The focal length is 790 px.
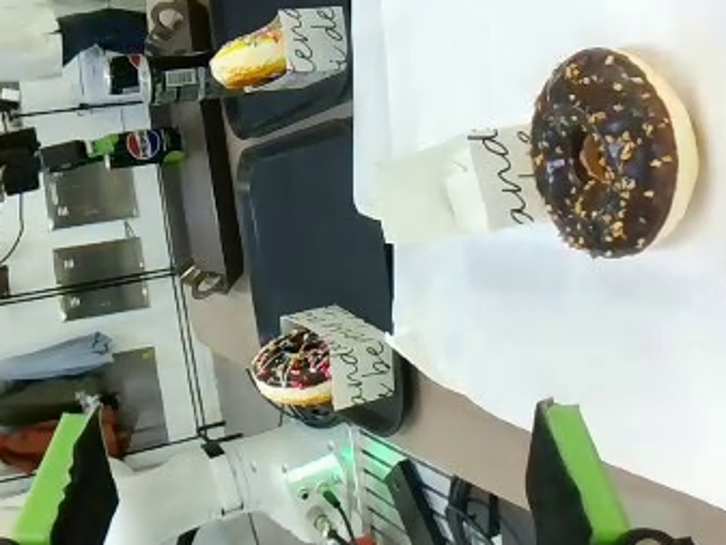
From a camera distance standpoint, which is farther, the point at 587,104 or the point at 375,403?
the point at 375,403

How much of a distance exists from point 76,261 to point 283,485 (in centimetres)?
247.7

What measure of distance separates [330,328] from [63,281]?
2.741m

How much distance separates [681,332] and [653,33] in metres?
0.134

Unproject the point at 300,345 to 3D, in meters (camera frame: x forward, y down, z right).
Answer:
(0.625, 0.059, -0.049)

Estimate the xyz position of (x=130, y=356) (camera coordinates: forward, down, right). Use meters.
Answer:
(3.228, 0.367, -0.980)

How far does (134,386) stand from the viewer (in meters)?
3.243

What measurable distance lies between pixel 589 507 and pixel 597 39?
289 mm

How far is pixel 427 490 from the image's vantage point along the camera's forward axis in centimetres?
81.1

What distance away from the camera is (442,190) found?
18.07 inches

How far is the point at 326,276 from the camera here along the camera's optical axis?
0.681 meters

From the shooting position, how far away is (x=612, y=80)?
1.009 ft

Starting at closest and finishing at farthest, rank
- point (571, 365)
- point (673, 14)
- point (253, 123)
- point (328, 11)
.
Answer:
point (673, 14) → point (571, 365) → point (328, 11) → point (253, 123)

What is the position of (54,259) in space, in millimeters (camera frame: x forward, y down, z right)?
(3072, -41, -1266)

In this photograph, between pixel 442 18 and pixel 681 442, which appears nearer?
pixel 681 442

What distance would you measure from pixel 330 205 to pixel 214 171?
0.316 meters

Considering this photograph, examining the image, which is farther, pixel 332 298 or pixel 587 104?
pixel 332 298

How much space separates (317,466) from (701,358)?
2.085 ft

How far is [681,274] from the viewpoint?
33.2 centimetres

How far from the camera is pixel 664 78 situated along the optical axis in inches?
12.04

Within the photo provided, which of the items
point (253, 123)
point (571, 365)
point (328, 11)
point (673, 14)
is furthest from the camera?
point (253, 123)

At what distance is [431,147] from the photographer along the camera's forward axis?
1.489 feet

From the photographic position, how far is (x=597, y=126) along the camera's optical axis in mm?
317
